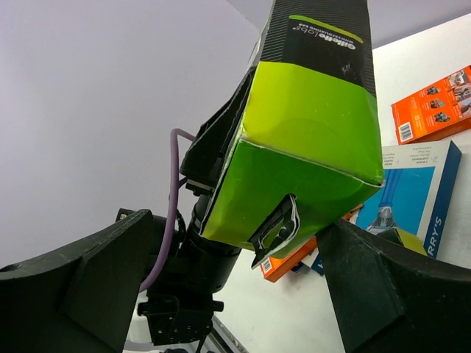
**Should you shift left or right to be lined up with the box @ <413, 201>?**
right

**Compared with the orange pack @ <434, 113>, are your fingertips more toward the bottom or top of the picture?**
bottom

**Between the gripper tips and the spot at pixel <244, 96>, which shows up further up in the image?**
the spot at pixel <244, 96>

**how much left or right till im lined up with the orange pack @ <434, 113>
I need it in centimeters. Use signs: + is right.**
30.1

